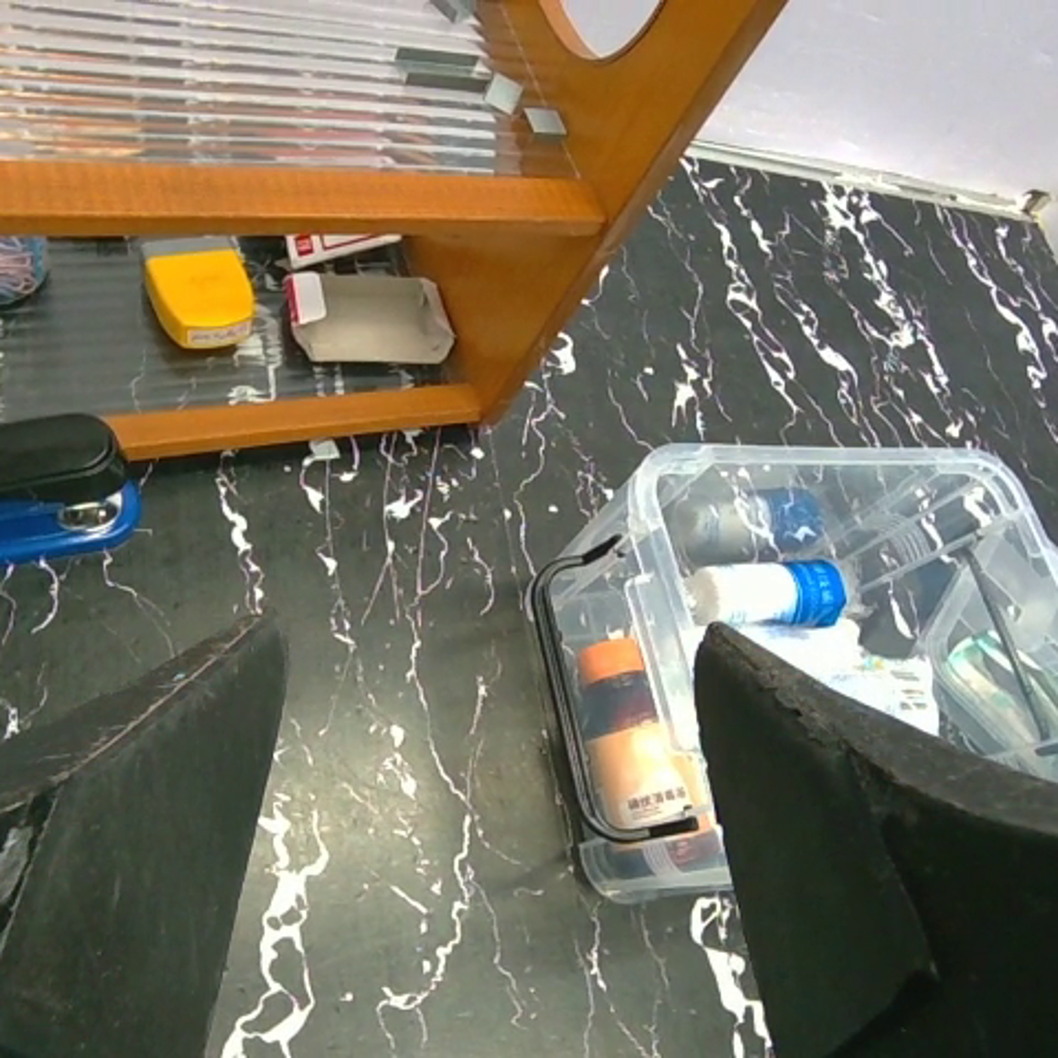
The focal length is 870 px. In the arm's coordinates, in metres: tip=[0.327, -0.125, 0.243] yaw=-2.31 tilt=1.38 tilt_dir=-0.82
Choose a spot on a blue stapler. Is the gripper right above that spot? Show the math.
Blue stapler: at (29, 490)
Where the gripper would land: (274, 841)
Gap right in the image ≈ -0.108 m
Gap up in the image ≈ 0.107 m
Image right, in the arm's axes = (cos(yaw), sin(yaw)) = (cos(-2.31), sin(-2.31)) = (-0.674, -0.739)
Image up, in the arm's axes = (-sin(yaw), cos(yaw)) = (0.739, -0.674)
Move = gap right × image right + gap up × image up = -0.108 × (-0.674, -0.739) + 0.107 × (0.739, -0.674) = (0.152, 0.008) m
New position = tip + move = (0.327, -0.125) + (0.152, 0.008) = (0.479, -0.117) m
Length of the move = √(0.152² + 0.008²) = 0.152 m
Lined up (within 0.02 m)? 0.152 ≥ 0.02, so no
